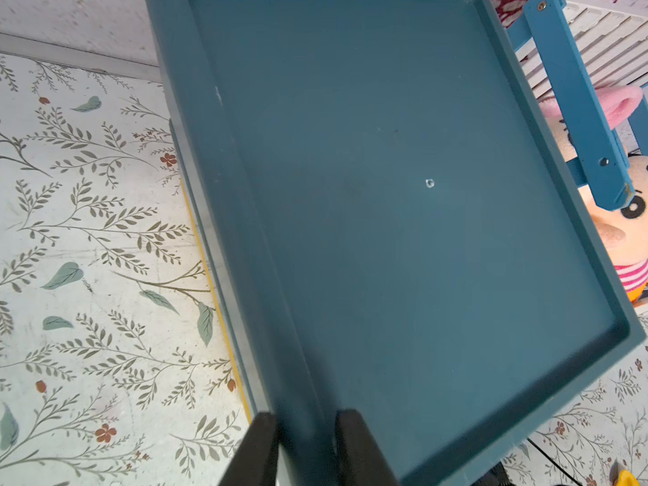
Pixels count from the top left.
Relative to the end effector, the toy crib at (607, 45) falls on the right.
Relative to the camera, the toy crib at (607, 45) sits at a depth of 11.7 inches.
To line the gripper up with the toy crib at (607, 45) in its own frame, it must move 5.0 inches up.
